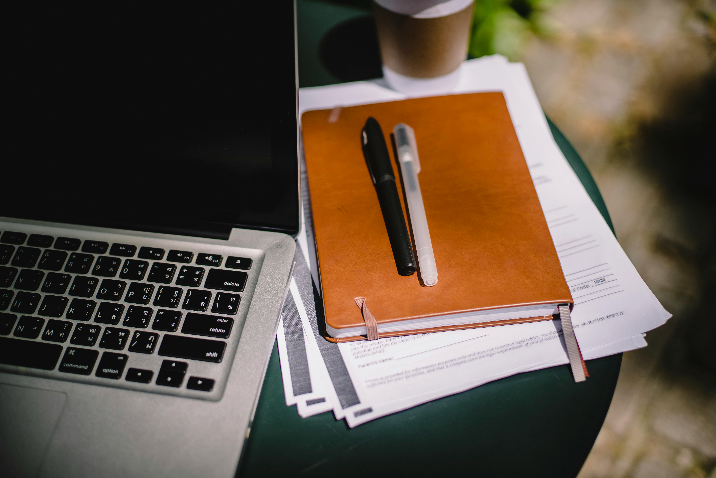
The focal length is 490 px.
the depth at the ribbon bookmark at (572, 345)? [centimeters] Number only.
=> 30.5
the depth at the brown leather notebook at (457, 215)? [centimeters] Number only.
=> 33.8
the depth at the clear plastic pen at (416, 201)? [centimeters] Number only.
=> 33.5
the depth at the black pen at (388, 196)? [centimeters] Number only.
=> 33.4
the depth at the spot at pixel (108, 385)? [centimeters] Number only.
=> 27.6
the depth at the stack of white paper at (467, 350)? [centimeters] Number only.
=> 30.9
